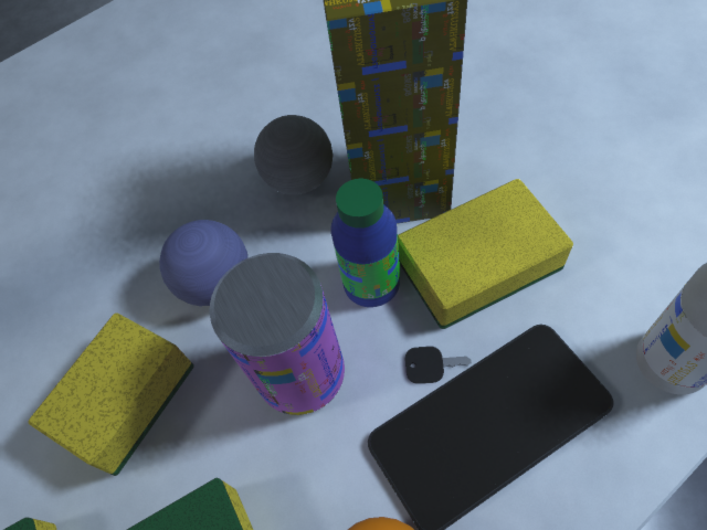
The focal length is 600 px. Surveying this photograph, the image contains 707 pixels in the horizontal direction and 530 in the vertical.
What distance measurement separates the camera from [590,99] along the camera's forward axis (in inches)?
21.63

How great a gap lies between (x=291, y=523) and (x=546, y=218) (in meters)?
0.282

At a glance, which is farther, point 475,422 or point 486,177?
point 486,177

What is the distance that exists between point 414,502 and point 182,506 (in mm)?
145

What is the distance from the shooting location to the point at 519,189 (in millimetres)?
462

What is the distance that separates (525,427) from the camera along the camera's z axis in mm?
400

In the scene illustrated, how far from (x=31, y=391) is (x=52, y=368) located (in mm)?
22

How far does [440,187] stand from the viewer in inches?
18.28

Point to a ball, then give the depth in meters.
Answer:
(199, 260), 0.427 meters

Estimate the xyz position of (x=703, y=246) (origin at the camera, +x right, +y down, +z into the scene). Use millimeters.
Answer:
(272, -14, 463)

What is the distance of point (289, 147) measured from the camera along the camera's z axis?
47.3 centimetres

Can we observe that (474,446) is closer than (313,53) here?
Yes

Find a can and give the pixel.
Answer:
[280,331]

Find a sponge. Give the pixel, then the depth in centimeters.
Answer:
[482, 252], 43.7 centimeters

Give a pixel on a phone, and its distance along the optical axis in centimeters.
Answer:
(487, 426), 40.2 centimeters

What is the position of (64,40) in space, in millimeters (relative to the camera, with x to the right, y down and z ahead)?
(-323, -252, 667)

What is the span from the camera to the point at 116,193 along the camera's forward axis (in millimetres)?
547

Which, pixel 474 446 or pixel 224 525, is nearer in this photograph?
pixel 224 525

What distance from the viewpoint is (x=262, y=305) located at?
1.103 feet

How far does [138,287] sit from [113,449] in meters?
0.143

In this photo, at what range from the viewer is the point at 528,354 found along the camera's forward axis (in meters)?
0.425
